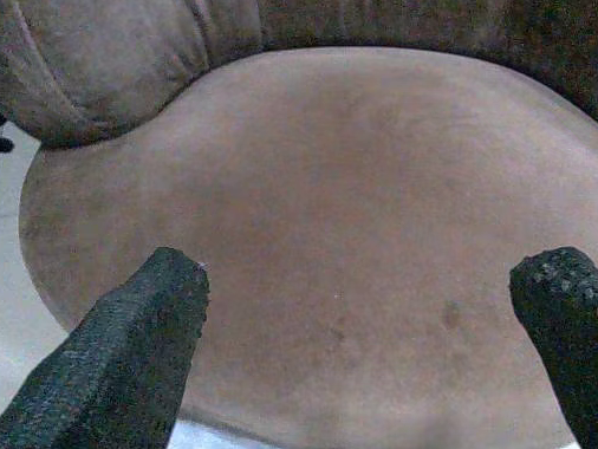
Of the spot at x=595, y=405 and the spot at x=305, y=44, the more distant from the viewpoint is the spot at x=305, y=44.
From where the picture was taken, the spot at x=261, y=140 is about 47.5 centimeters away.
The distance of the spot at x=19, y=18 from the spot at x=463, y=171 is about 39.9 centimeters.
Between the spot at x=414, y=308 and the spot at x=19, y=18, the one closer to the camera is the spot at x=414, y=308.
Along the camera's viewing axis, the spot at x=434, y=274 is 36.6 centimeters out.
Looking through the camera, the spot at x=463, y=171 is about 43.4 centimeters away.
